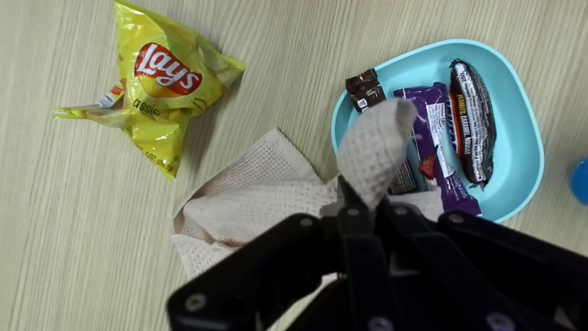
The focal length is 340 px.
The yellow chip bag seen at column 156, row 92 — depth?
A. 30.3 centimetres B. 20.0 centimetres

A

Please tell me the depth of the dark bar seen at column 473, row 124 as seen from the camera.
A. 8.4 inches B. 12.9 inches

B

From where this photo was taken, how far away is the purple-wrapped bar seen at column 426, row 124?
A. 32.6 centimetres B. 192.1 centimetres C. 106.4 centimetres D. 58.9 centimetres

A

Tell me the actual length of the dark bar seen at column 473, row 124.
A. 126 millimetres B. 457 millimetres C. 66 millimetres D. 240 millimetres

A

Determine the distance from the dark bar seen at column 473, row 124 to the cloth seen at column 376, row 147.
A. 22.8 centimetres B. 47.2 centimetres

A

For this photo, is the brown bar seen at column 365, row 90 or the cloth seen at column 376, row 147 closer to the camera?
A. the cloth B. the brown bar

A

